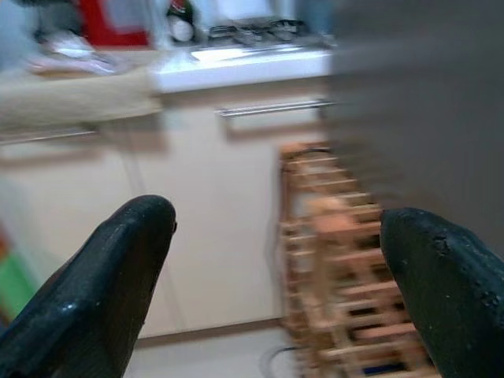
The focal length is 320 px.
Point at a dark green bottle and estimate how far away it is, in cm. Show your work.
Position in the image: (177, 29)
Opposite edges: (167, 22), (193, 20)
Apparent size = √((193 - 167)² + (22 - 20)²) = 26 px
Actual size ≈ 7.0 cm
Distance = focal length × actual size / apparent size = 320 × 7.0 / 26 = 86.2 cm
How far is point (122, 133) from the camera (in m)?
0.591
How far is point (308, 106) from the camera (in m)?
0.592
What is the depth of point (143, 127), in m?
0.590
